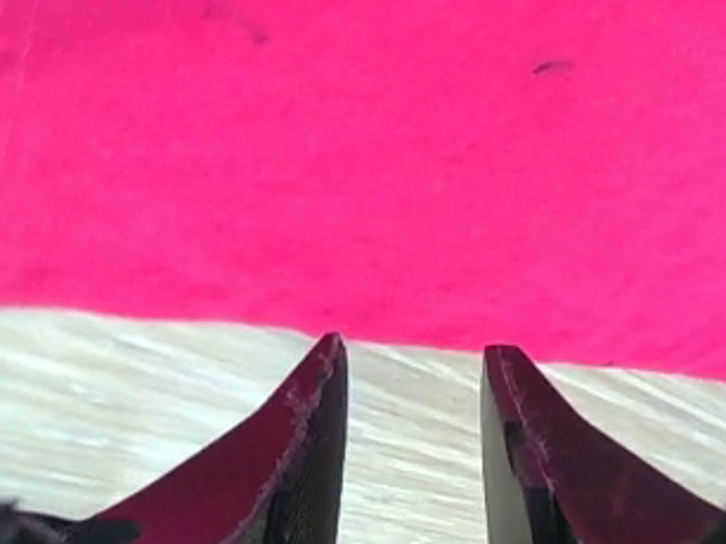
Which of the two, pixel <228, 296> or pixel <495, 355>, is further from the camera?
pixel <228, 296>
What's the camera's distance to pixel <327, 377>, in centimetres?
roughly 12.7 centimeters
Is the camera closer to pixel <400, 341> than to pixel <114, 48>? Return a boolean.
false
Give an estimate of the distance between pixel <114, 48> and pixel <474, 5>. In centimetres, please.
roughly 8.3 centimeters
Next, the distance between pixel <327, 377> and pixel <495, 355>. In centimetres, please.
roughly 2.6 centimeters
